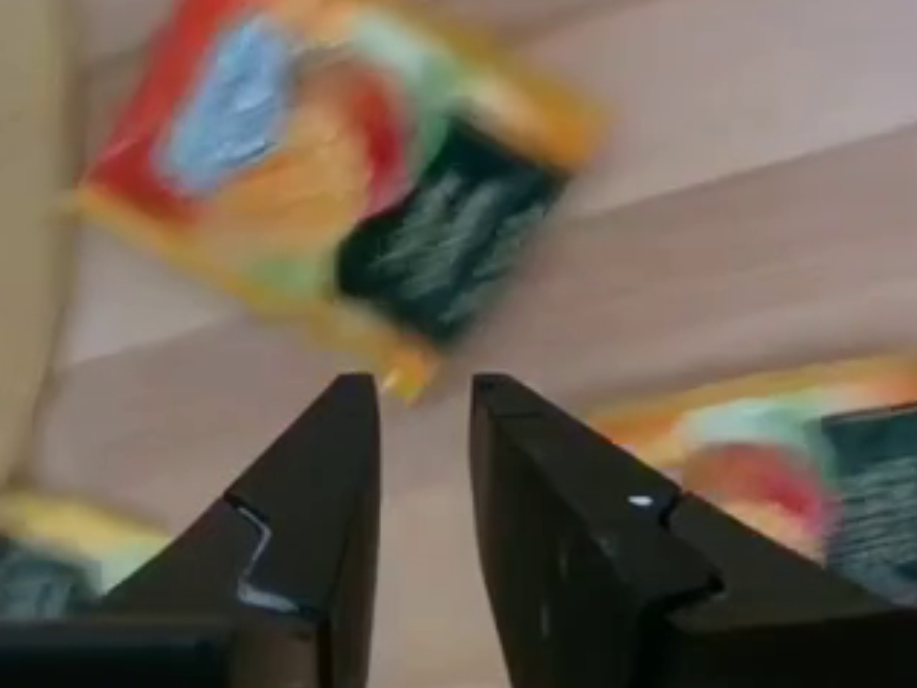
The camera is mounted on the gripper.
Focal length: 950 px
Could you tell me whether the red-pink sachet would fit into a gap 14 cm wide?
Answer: Yes.
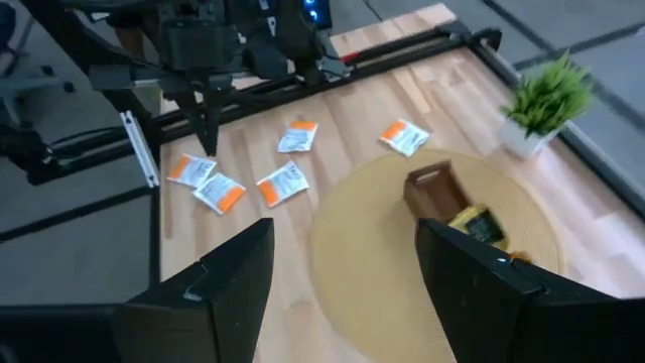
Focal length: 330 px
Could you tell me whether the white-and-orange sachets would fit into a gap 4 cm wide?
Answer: No.
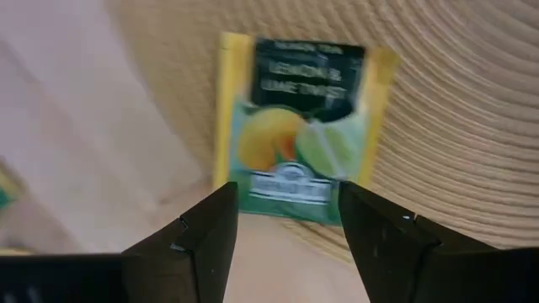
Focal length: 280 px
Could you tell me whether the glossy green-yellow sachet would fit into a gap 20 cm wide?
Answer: Yes.
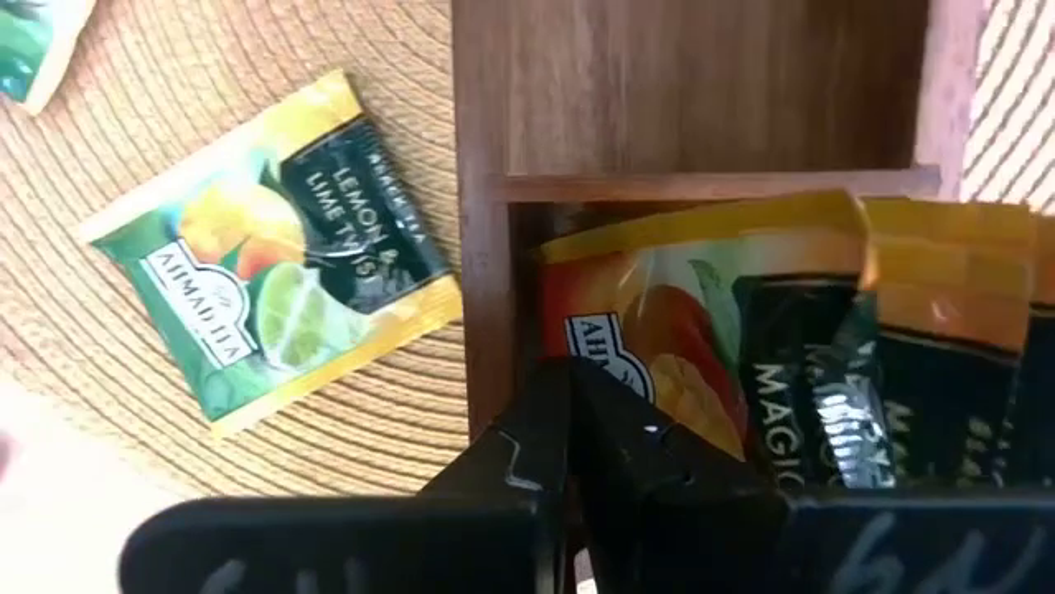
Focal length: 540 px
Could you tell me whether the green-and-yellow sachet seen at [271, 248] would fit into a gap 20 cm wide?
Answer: Yes.
